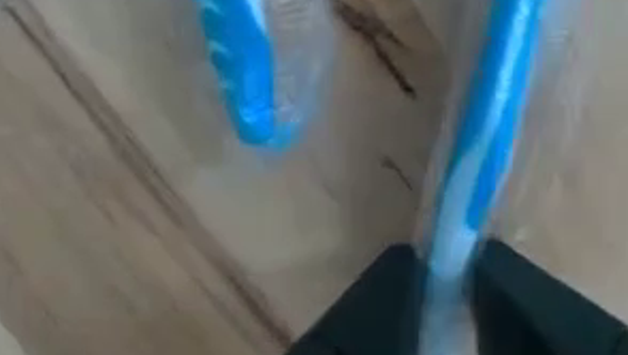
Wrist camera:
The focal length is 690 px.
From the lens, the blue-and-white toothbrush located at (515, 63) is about 9 cm away.
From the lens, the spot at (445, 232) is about 9 cm away.
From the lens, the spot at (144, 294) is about 11 cm away.
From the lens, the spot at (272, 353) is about 11 cm away.
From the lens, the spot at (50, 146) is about 11 cm away.
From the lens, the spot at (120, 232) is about 11 cm away.
